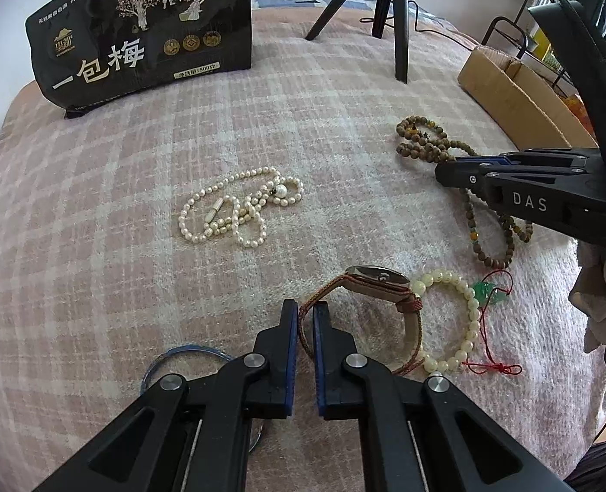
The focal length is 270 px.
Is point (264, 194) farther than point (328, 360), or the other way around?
point (264, 194)

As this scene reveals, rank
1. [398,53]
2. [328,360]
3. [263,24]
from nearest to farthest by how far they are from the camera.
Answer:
1. [328,360]
2. [398,53]
3. [263,24]

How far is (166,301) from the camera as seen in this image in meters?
0.13

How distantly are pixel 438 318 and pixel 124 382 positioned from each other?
7.27 inches

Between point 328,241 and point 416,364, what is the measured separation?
0.09 m

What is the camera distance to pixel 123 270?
0.439 feet

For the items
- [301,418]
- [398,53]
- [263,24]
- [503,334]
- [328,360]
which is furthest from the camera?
[263,24]

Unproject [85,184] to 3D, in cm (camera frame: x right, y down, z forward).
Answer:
(-17.0, -4.7, 15.4)

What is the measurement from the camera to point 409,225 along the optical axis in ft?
0.53

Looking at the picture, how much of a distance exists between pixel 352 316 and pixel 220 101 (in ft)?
0.64

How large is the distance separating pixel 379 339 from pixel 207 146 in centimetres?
17.0

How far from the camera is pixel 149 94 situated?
7.84 inches

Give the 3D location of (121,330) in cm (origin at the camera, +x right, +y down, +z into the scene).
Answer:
(-10.3, 4.9, 12.1)

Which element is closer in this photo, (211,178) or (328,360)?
(328,360)

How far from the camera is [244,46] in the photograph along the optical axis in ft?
0.65

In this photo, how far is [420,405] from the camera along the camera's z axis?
0.06m

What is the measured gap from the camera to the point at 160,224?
0.15 metres

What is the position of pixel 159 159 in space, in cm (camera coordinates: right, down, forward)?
(-10.4, -6.2, 16.7)

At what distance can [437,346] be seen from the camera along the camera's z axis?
13.4cm

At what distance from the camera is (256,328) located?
131 mm

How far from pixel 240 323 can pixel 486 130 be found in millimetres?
300

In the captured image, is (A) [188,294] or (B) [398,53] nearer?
(A) [188,294]

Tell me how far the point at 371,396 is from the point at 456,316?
0.357 feet
